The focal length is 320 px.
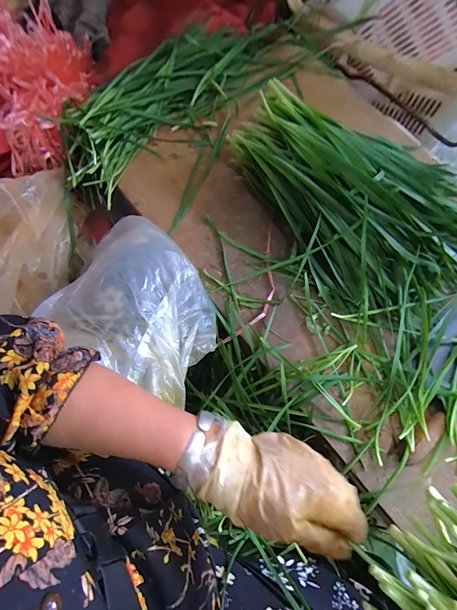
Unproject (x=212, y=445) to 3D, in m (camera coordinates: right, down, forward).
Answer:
(-0.012, 0.102, 0.214)

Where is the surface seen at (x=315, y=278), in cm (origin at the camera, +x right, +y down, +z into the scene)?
(12.9, -3.1, 50.7)

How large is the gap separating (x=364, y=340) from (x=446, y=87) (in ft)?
1.681

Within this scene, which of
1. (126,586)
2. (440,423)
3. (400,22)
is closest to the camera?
(126,586)

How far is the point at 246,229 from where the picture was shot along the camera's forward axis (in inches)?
21.36

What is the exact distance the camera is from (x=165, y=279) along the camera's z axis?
1.295ft

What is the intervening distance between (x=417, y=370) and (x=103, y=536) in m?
0.433

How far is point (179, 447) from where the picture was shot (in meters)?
0.211

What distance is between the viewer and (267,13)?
76.7 cm

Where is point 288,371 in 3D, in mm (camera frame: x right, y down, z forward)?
(84, 102, 457)

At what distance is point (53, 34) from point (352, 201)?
608 millimetres

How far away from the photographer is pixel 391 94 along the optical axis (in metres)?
0.747

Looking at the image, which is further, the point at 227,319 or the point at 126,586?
the point at 227,319

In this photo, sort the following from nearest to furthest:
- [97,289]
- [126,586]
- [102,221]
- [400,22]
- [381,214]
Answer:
[126,586], [97,289], [381,214], [102,221], [400,22]

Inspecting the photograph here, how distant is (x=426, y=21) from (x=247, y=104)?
0.343 m

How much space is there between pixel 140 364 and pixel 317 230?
0.322 metres

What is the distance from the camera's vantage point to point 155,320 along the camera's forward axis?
369 mm

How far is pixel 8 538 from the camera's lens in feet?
0.431

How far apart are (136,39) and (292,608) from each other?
1.037 meters

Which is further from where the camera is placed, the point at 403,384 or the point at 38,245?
the point at 38,245

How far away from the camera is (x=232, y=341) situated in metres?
0.473

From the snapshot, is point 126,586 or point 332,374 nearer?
point 126,586

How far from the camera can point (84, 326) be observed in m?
0.360
